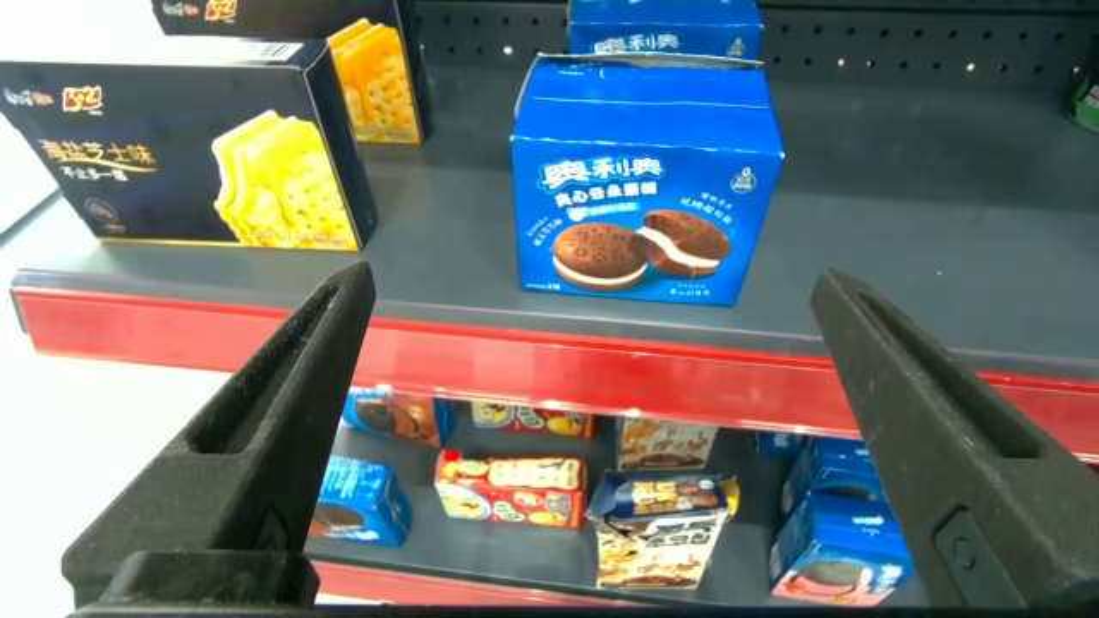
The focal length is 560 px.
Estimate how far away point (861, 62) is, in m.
0.399
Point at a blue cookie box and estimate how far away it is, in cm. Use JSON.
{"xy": [655, 134], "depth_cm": 21.4}
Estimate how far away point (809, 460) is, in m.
0.524
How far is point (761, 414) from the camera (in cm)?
26.7
